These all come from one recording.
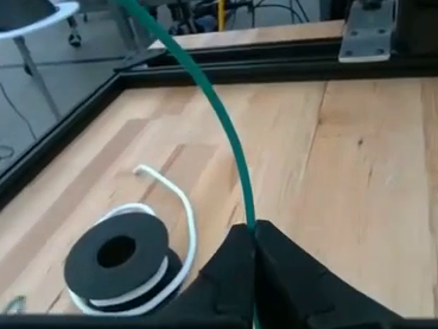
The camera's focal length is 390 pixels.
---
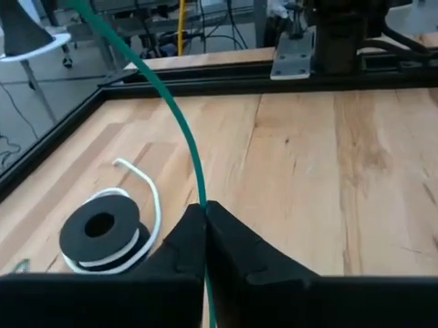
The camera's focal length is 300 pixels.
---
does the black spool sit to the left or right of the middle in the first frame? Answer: Left.
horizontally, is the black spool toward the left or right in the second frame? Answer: Left.
